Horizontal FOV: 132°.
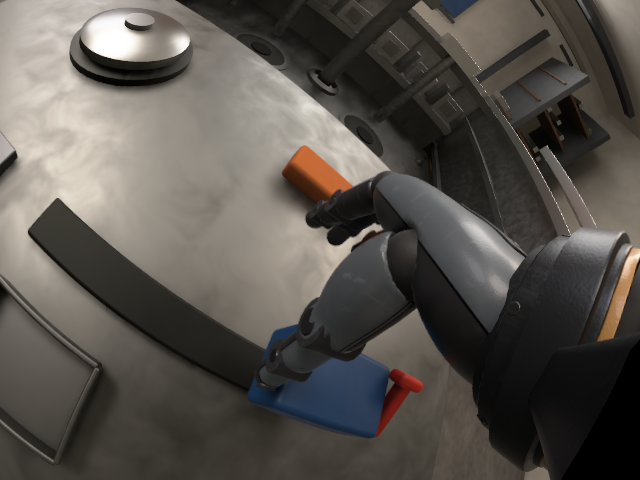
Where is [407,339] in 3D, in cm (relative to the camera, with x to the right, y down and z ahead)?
(11.9, 13.6, 34.9)

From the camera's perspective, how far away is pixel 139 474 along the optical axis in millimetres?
117

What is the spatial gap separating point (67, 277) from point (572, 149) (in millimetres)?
6495

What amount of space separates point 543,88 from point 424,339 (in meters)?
5.806

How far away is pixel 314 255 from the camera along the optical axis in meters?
0.307

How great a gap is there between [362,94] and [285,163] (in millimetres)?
2676

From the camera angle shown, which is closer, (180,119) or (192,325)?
(192,325)

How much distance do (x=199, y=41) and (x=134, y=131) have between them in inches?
9.14

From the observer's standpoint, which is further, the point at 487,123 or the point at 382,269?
the point at 487,123

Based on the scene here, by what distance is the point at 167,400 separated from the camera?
0.159 metres

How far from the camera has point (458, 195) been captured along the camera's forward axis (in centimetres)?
220.8

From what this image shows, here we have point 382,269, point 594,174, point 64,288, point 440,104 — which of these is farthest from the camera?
point 594,174

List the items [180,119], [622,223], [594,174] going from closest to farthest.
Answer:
[180,119] → [622,223] → [594,174]

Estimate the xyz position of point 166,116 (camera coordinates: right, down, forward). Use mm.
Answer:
(-168, -135, 251)

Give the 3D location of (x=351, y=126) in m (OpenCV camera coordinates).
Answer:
(0.249, -0.898, 2.061)

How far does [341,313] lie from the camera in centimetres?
9.4

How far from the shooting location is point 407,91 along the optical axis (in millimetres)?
2078

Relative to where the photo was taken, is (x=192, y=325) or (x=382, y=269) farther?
(x=192, y=325)

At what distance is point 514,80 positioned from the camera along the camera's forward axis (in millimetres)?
4622

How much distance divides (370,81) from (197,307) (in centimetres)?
290.3

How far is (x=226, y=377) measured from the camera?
0.613 ft

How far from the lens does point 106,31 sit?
189 millimetres

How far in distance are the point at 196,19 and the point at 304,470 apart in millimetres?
656
